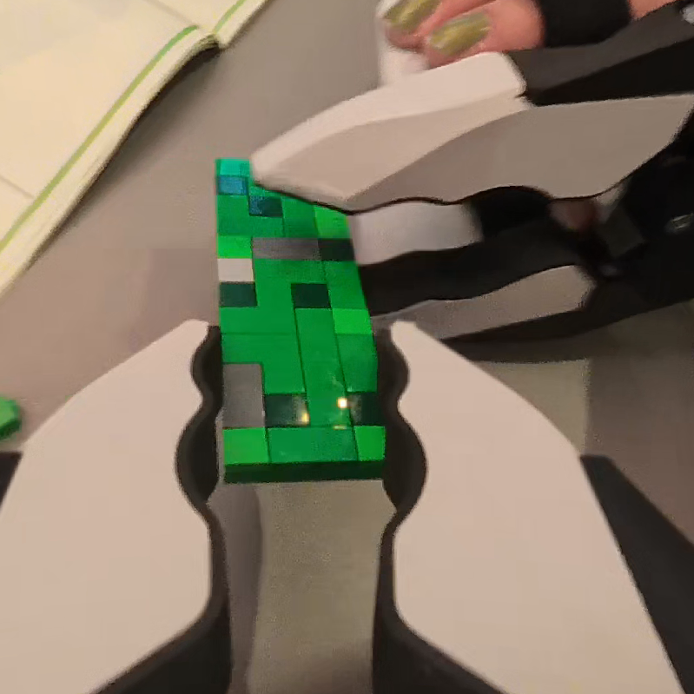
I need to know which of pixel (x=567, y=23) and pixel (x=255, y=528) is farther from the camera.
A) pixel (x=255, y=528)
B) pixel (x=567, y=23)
A
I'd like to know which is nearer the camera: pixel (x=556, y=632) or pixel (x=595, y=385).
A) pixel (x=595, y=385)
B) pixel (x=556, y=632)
B
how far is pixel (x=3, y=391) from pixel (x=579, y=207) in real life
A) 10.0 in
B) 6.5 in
B
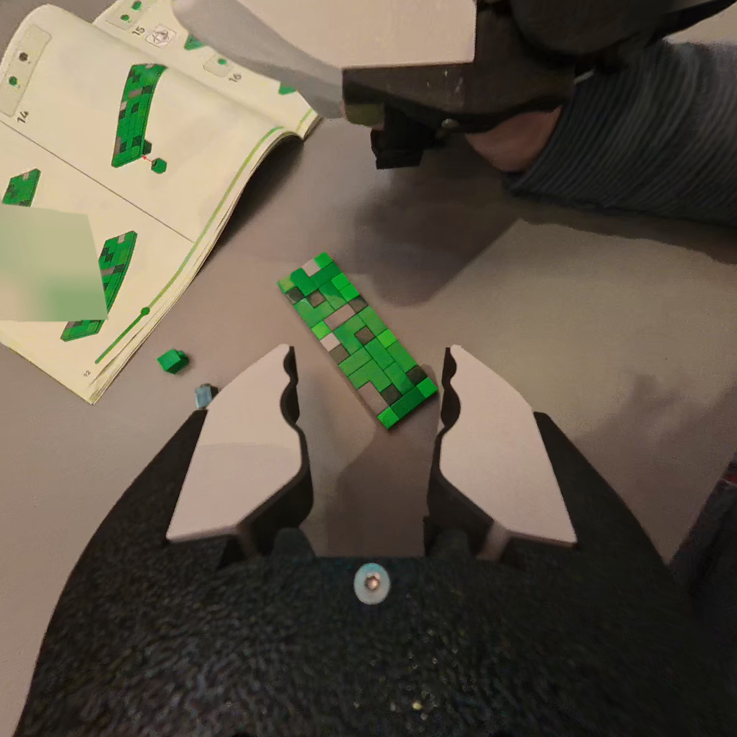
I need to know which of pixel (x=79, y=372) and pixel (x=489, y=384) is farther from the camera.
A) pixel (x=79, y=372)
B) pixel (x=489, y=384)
A
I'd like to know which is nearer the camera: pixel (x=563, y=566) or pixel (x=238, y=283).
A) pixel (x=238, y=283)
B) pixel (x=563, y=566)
B
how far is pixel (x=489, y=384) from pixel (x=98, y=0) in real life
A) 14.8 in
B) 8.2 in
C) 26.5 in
A
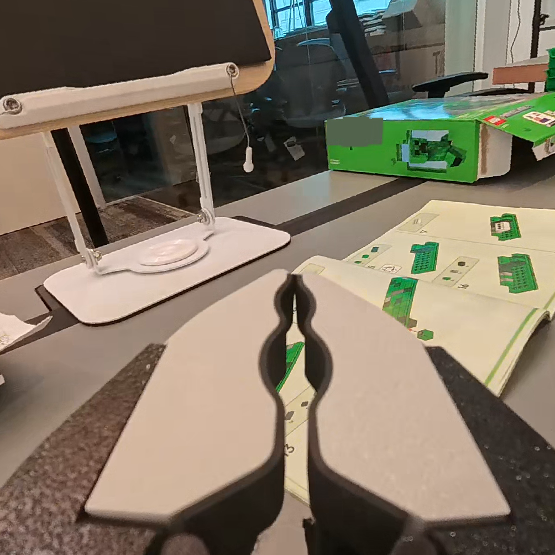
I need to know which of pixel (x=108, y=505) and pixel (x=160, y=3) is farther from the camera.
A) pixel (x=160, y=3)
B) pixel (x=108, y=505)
A
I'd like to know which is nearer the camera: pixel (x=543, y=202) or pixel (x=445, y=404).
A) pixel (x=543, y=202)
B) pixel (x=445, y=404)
B
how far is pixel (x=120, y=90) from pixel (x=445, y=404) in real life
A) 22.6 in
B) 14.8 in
B
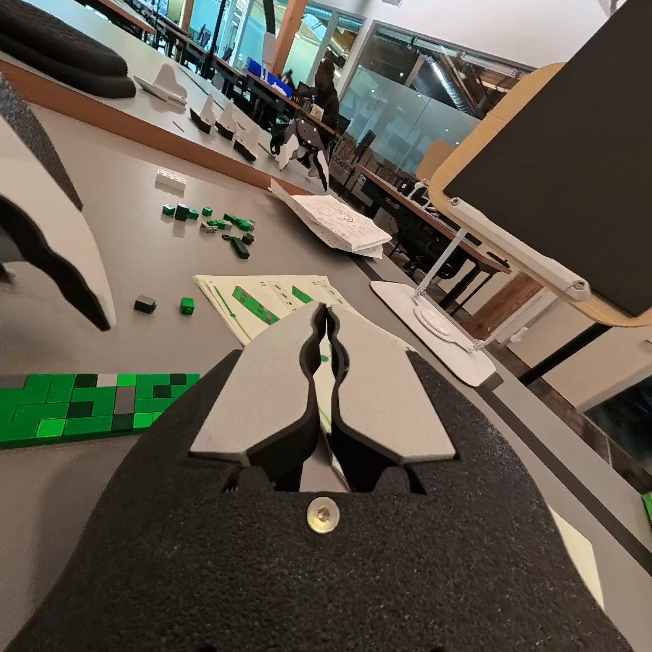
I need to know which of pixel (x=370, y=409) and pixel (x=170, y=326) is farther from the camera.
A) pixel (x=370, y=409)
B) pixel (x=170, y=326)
B
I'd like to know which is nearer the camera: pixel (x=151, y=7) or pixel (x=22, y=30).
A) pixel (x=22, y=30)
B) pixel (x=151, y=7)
A
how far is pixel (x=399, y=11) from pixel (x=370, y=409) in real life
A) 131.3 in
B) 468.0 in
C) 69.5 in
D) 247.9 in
D
